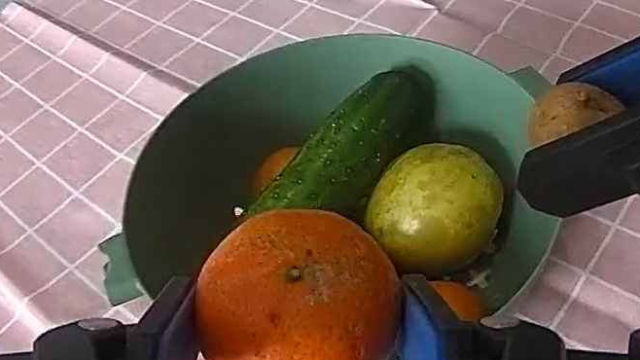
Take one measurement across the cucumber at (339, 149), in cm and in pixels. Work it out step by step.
Physical span: about 3.8 cm
Opposite edges: (316, 129), (376, 182)
Apparent span = sqrt((376 - 316)^2 + (182 - 129)^2) = 80 px
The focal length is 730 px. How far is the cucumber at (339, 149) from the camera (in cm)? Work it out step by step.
Distance = focal length * physical span / apparent span = 730 * 3.8 / 80 = 34.7 cm
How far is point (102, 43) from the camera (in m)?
0.553
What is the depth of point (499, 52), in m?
0.472
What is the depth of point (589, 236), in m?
0.356
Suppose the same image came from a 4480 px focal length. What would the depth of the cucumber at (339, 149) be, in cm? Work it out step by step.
Distance = focal length * physical span / apparent span = 4480 * 3.8 / 80 = 212.8 cm
